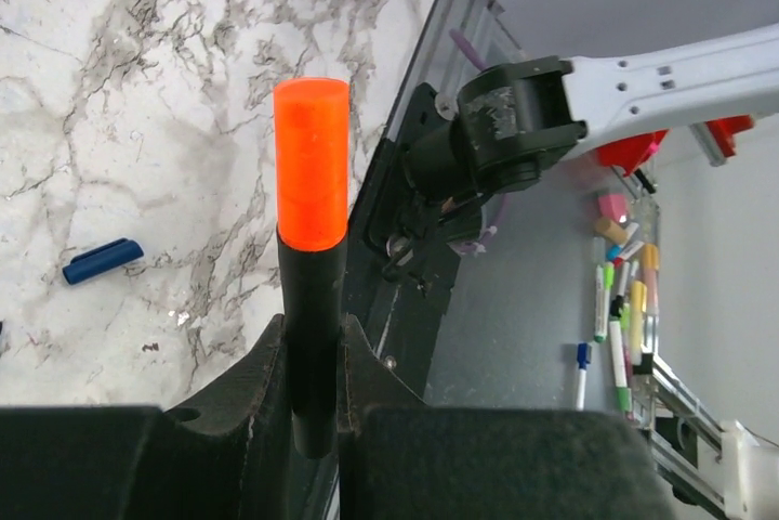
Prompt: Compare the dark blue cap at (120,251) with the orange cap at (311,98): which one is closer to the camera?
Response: The orange cap

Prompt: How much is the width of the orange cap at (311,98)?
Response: 15 millimeters

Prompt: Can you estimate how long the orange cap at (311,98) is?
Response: 35 millimeters

